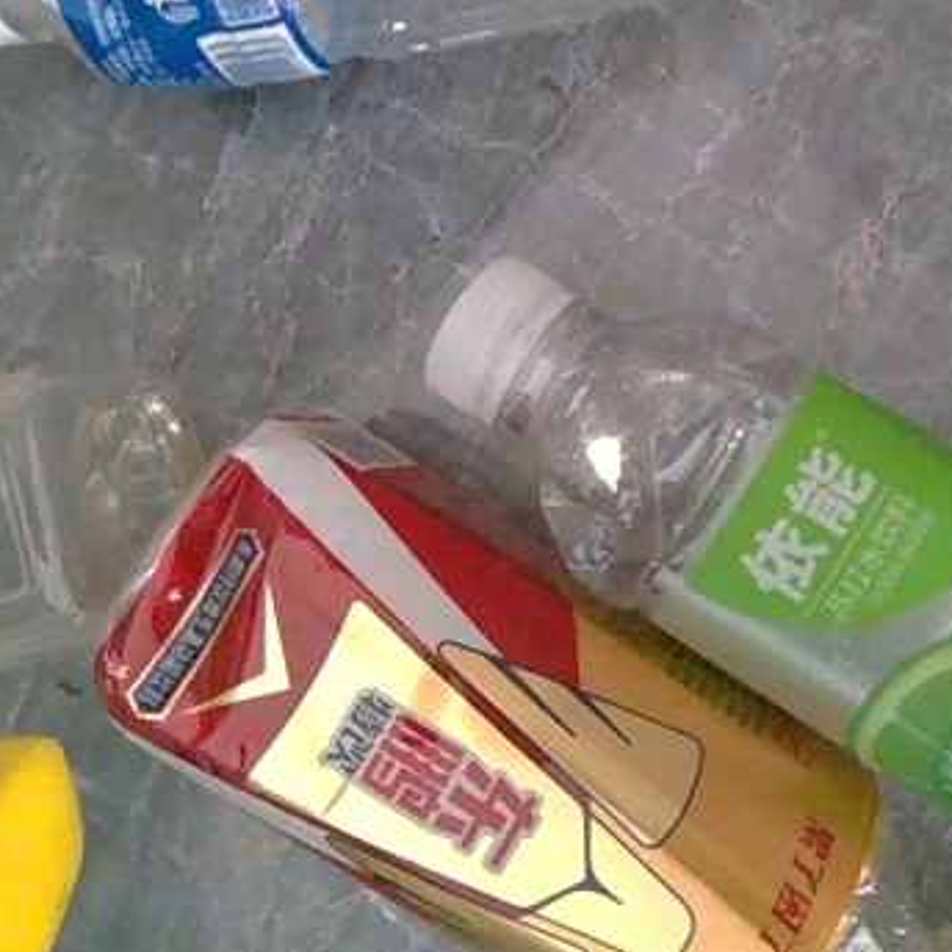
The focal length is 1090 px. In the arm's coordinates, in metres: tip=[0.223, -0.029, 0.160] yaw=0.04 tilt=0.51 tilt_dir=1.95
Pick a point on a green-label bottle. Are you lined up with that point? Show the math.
Green-label bottle: pixel (903, 590)
Where the gripper would land: (708, 602)
Offset right in the picture ≈ 0.033 m
Offset up in the picture ≈ 0.003 m
Picture right, in the arm's axes = (cos(yaw), sin(yaw)) = (cos(0.04), sin(0.04)) = (0.999, 0.040)
Picture up, in the arm's axes = (-sin(yaw), cos(yaw)) = (-0.040, 0.999)
Move = offset right × picture right + offset up × picture up = 0.033 × (0.999, 0.040) + 0.003 × (-0.040, 0.999) = (0.033, 0.004) m
Goal = tip + move = (0.223, -0.029) + (0.033, 0.004) = (0.256, -0.025) m
Distance to move = √(0.033² + 0.004²) = 0.033 m
Lined up (within 0.02 m)? 0.033 ≥ 0.02, so no
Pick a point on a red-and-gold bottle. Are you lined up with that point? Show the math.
Red-and-gold bottle: pixel (485, 756)
Where the gripper would land: (708, 602)
Offset right in the picture ≈ -0.036 m
Offset up in the picture ≈ -0.026 m
Picture right, in the arm's axes = (cos(yaw), sin(yaw)) = (cos(0.04), sin(0.04)) = (0.999, 0.040)
Picture up, in the arm's axes = (-sin(yaw), cos(yaw)) = (-0.040, 0.999)
Move = offset right × picture right + offset up × picture up = -0.036 × (0.999, 0.040) + (-0.026) × (-0.040, 0.999) = (-0.035, -0.027) m
Goal = tip + move = (0.223, -0.029) + (-0.035, -0.027) = (0.188, -0.056) m
Distance to move = √((-0.035)² + (-0.027)²) = 0.044 m
Lined up (within 0.02 m)? 0.044 ≥ 0.02, so no
